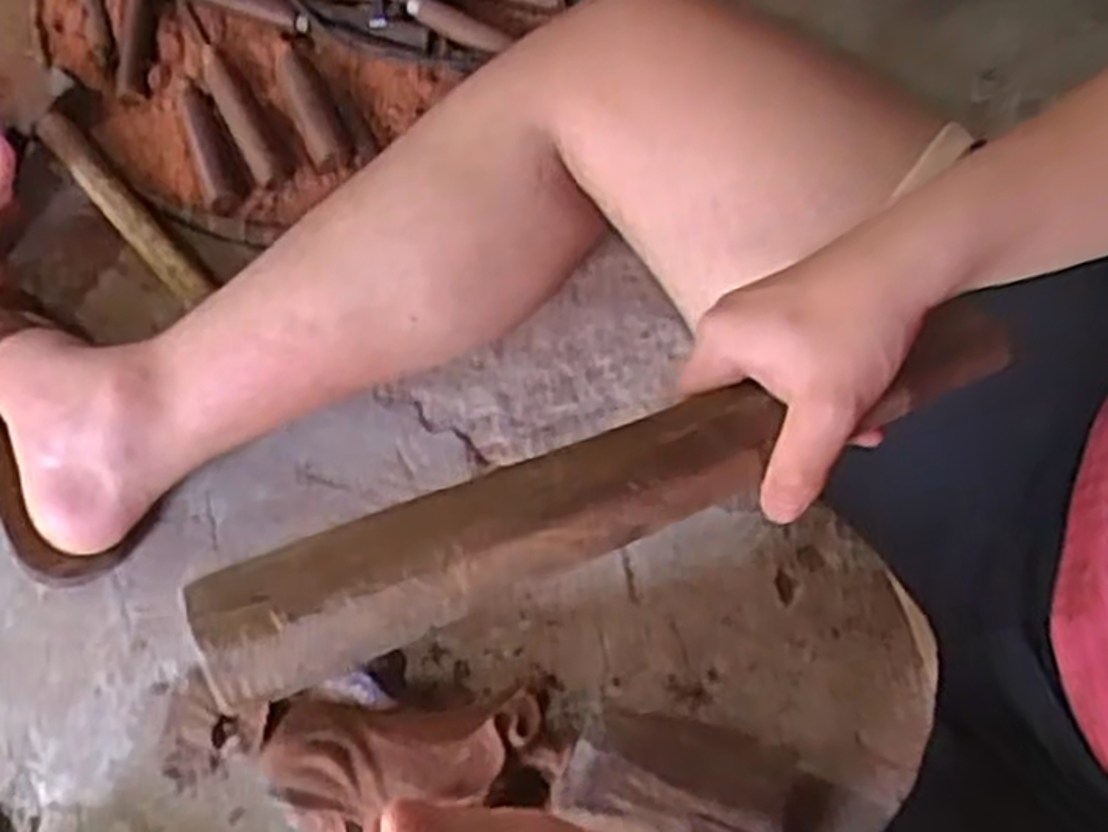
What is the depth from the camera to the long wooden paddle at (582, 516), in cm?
44.9
